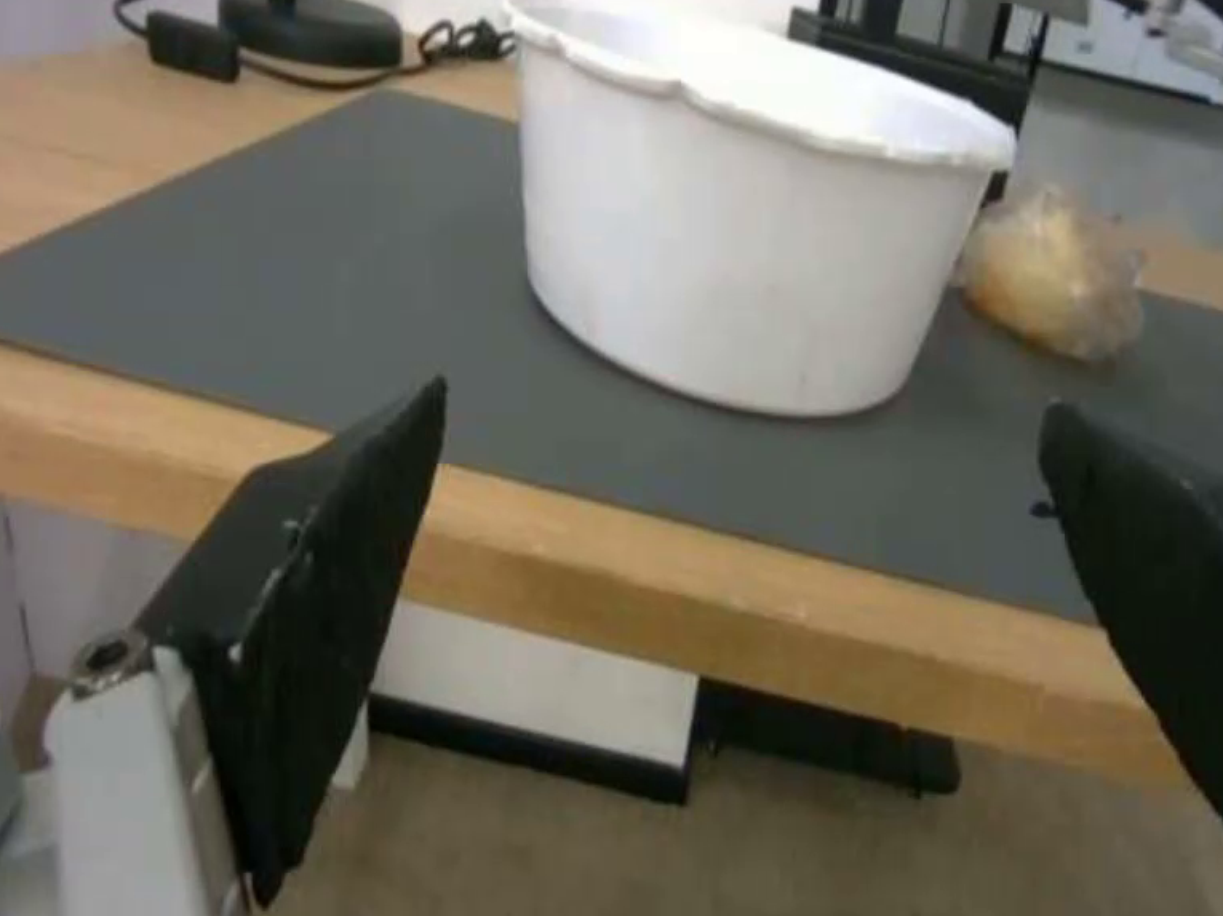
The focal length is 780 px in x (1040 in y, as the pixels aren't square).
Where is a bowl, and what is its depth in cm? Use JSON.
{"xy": [745, 202], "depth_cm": 27.3}
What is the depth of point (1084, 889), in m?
1.191
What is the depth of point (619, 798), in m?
1.152
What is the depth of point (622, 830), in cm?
111.3
